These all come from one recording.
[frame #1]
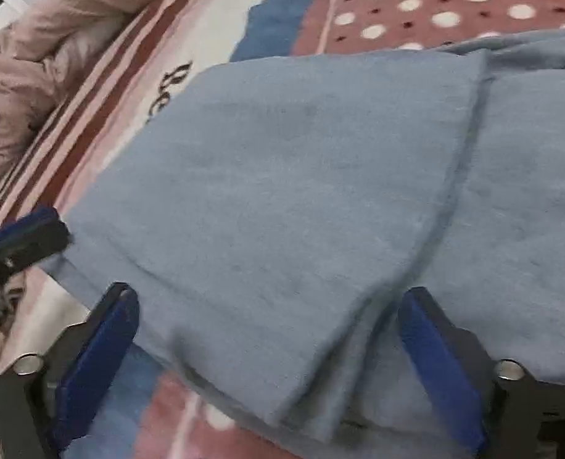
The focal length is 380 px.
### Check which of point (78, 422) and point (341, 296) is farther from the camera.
Point (341, 296).

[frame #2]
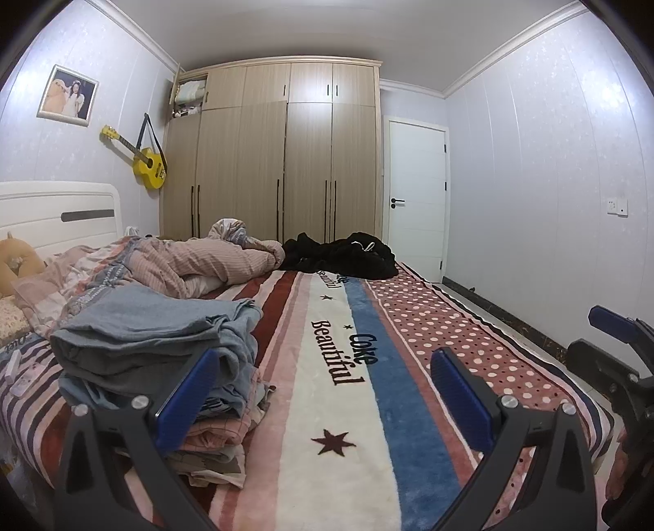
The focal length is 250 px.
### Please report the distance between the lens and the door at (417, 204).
It's about 109.6 in away.

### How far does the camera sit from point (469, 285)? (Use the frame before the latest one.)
Looks like 4.5 in.

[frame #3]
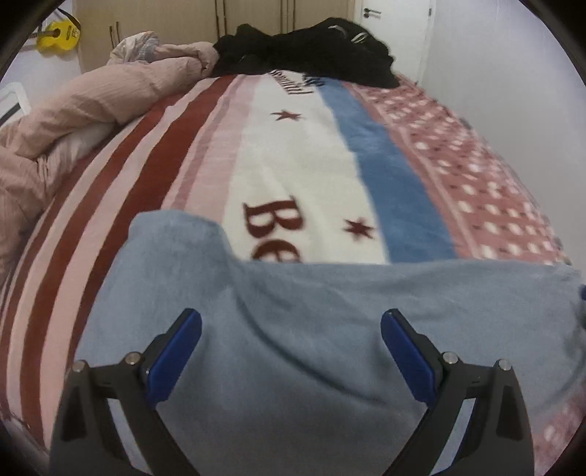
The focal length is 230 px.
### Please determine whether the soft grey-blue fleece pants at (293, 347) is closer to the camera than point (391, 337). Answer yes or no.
no

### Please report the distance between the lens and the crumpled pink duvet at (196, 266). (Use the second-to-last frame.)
33.5 in from the camera.

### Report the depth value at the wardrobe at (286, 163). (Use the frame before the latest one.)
Its depth is about 80.7 in.

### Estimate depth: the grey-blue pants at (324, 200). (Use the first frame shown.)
About 6.0 in from the camera.

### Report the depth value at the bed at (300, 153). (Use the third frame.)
About 9.7 in from the camera.

